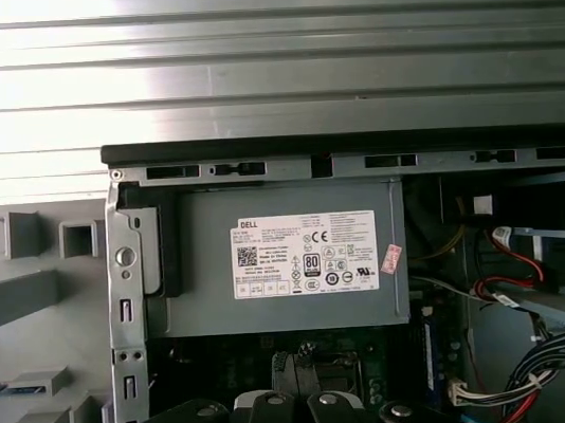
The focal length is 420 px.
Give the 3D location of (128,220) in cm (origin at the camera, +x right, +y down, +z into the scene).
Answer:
(-7.7, 0.4, 20.6)

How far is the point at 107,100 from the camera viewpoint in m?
0.375

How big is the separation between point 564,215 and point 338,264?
152 mm

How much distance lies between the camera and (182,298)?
0.219 m

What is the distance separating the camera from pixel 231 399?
0.357m

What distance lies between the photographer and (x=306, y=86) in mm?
385

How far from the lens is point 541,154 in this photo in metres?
0.223

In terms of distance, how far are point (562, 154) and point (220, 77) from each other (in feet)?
0.898

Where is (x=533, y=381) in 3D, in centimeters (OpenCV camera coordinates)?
(18.8, 12.7, 31.9)

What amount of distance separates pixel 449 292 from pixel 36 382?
0.358 meters

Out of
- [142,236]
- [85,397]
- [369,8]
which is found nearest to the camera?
[142,236]

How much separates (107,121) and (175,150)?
0.204 meters

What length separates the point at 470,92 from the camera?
39.3cm

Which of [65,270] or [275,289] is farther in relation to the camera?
[65,270]

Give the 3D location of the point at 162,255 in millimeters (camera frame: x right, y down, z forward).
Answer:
(-60, 22, 209)

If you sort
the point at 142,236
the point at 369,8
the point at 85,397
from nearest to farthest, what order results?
the point at 142,236 < the point at 85,397 < the point at 369,8

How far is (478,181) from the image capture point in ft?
0.773

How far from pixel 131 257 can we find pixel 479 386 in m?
0.321

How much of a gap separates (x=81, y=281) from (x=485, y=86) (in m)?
0.409

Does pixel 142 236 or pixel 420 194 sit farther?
pixel 420 194

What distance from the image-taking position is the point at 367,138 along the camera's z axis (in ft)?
0.707

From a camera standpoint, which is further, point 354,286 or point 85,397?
point 85,397

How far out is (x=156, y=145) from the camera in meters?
0.208
